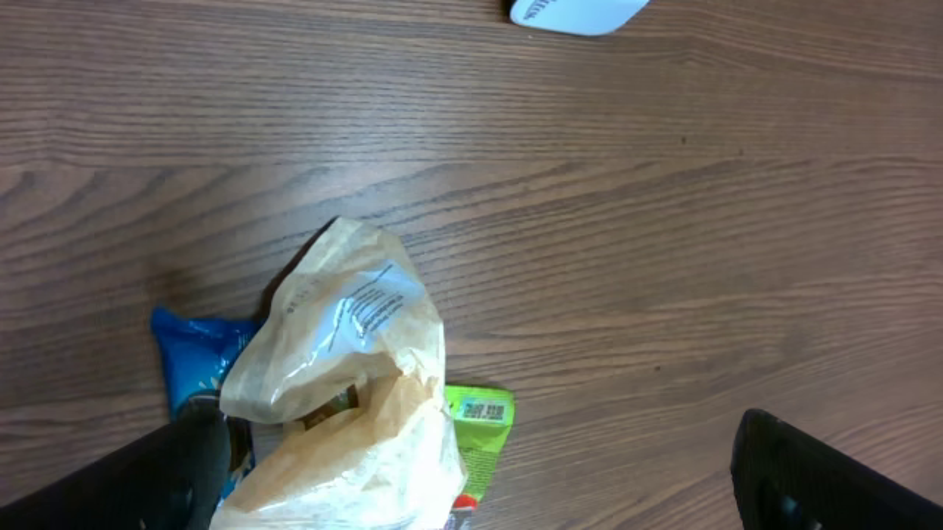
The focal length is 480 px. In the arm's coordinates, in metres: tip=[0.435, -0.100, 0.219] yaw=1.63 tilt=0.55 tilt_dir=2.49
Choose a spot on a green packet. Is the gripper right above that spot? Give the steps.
Green packet: pixel (482, 405)
Where the gripper would land: (354, 318)
Offset right in the picture ≈ 0.096 m
Offset up in the picture ≈ -0.075 m
Picture right, in the arm's axes = (cos(yaw), sin(yaw)) = (cos(1.63), sin(1.63)) = (-0.059, 0.998)
Picture up, in the arm's axes = (-sin(yaw), cos(yaw)) = (-0.998, -0.059)
Move = offset right × picture right + offset up × picture up = 0.096 × (-0.059, 0.998) + (-0.075) × (-0.998, -0.059) = (0.069, 0.100) m
New position = tip + move = (0.435, -0.100) + (0.069, 0.100) = (0.504, 0.000) m
Distance to move = √(0.069² + 0.100²) = 0.121 m
Lined up (within 0.02 m)? 0.121 ≥ 0.02, so no
